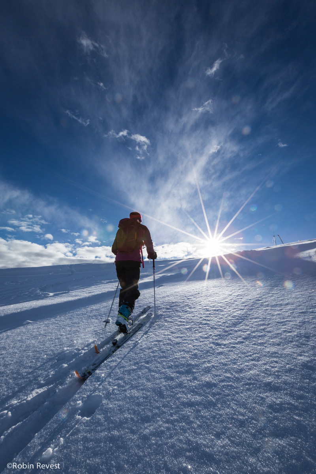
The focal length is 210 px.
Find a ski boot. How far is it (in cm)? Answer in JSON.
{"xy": [123, 318], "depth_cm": 269.3}
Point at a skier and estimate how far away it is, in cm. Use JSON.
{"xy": [130, 264], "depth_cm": 330.5}
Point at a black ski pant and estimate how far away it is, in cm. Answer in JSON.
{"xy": [128, 282], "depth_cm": 326.3}
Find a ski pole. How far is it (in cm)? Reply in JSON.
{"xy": [154, 289], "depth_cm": 323.1}
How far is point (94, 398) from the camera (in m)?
1.719
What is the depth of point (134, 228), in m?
3.429
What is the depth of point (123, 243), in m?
3.366
